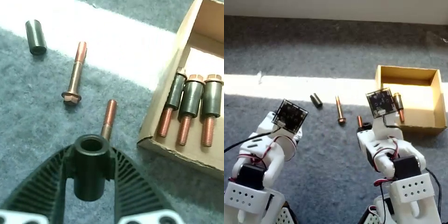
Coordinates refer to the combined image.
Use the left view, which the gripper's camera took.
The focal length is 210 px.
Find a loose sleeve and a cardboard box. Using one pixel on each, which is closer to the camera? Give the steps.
Loose sleeve: at (35, 37), depth ≈ 22.4 cm
Cardboard box: at (171, 79), depth ≈ 18.0 cm
Comparison: 18.0 < 22.4
Closer: cardboard box
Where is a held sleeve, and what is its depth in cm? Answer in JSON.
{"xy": [88, 179], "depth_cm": 11.8}
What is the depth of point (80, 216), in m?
0.193
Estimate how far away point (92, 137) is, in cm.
12.6
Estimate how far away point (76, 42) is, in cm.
24.3
